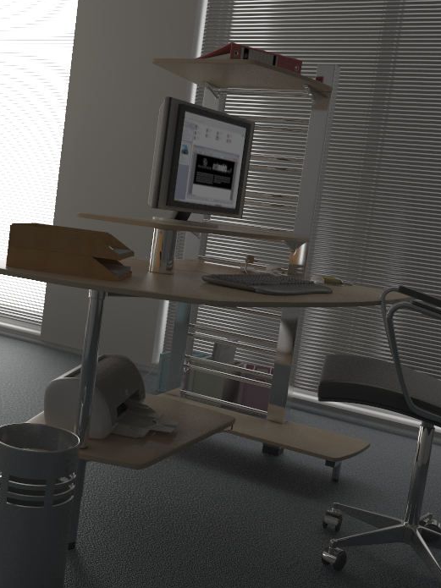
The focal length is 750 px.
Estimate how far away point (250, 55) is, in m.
2.804
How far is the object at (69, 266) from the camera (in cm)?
210.4
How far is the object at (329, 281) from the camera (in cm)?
282.3
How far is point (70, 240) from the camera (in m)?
2.068
